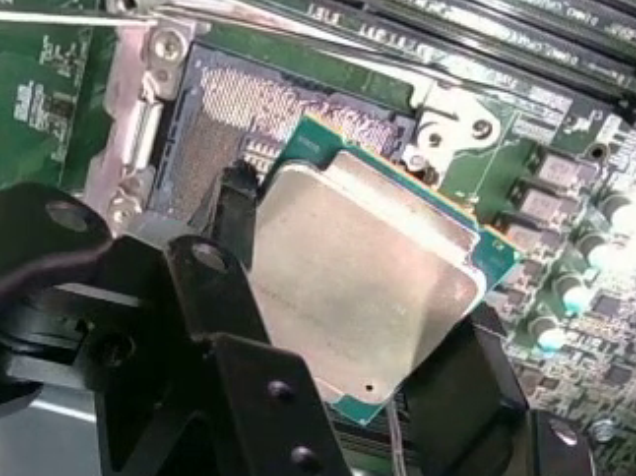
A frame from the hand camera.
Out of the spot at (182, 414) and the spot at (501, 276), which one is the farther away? the spot at (501, 276)
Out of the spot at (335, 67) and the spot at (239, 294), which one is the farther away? the spot at (335, 67)
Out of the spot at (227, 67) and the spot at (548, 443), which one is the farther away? the spot at (227, 67)
